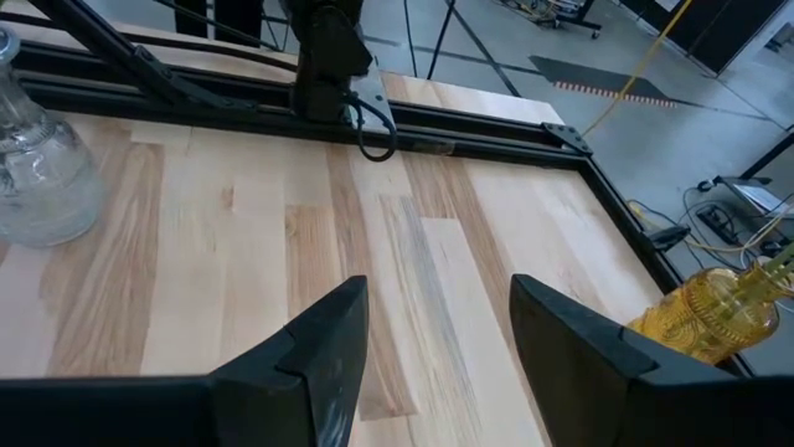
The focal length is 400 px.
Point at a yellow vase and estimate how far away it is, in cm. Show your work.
Position in the image: (715, 317)
Endpoints: (694, 276), (733, 353)
Size in the image = √((733 − 694)² + (353 − 276)²) = 86 px
True size ≈ 6.8 cm
Distance = focal length × true size ÷ size in the image = 400 × 6.8 ÷ 86 = 31.6 cm
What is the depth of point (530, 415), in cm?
29.8
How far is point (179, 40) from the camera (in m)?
0.463
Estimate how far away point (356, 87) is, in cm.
46.3
